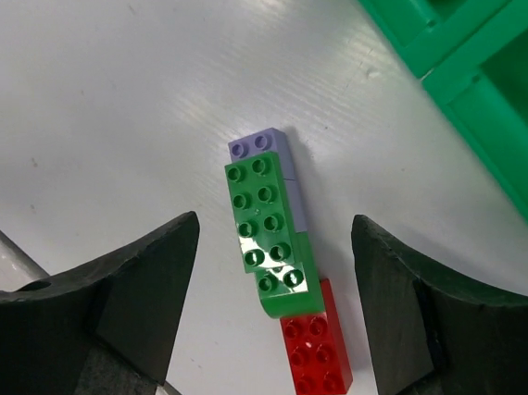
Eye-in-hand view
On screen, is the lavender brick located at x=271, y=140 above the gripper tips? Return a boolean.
true
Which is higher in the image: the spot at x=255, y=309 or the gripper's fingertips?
the gripper's fingertips
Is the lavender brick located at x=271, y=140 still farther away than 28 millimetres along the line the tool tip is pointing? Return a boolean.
true
